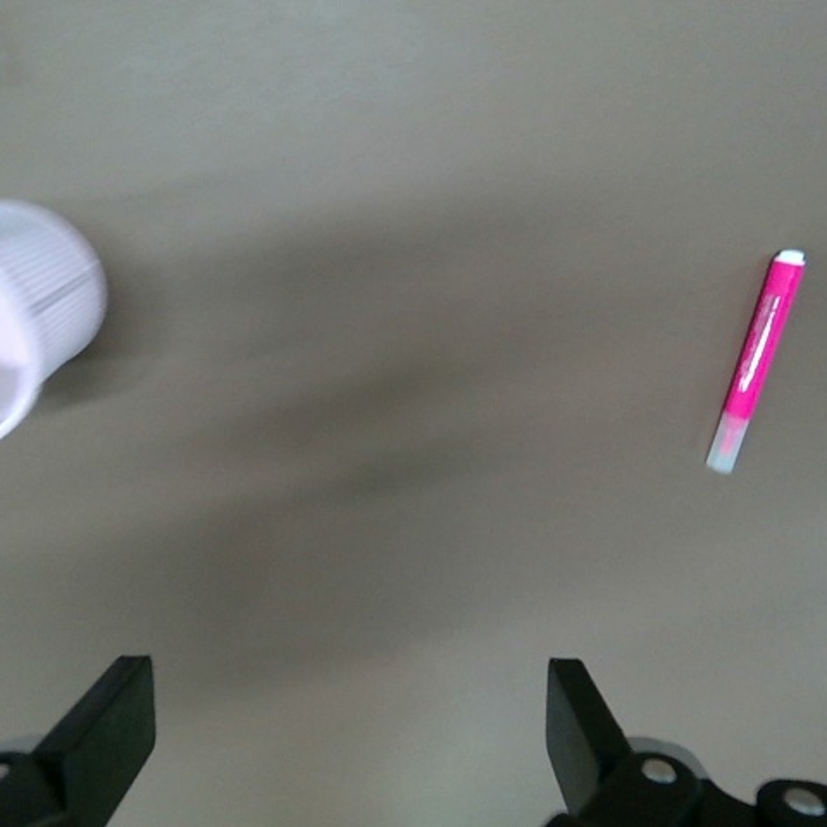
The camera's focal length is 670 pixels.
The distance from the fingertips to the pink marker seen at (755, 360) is 31.6 cm.
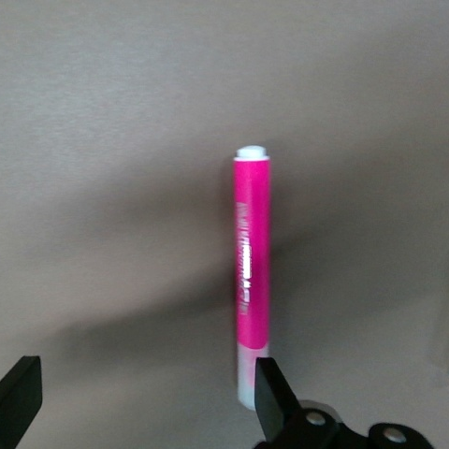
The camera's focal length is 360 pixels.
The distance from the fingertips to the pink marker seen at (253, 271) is 6.4 cm.
